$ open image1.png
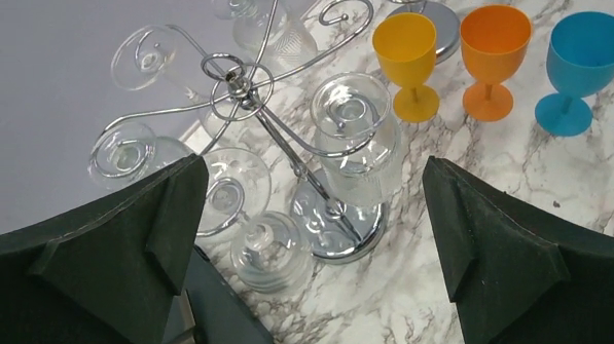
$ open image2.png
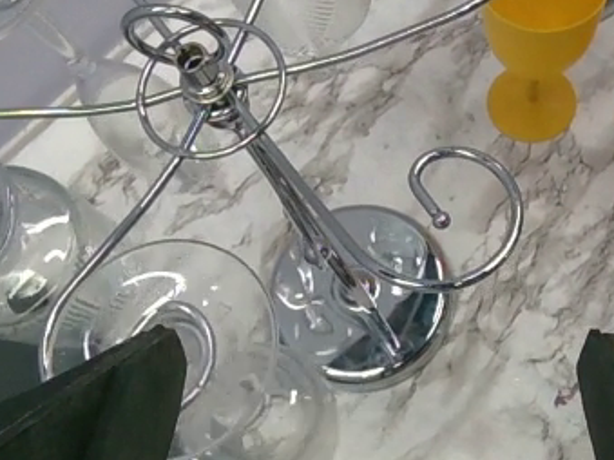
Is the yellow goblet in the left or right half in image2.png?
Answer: right
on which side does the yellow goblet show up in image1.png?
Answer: right
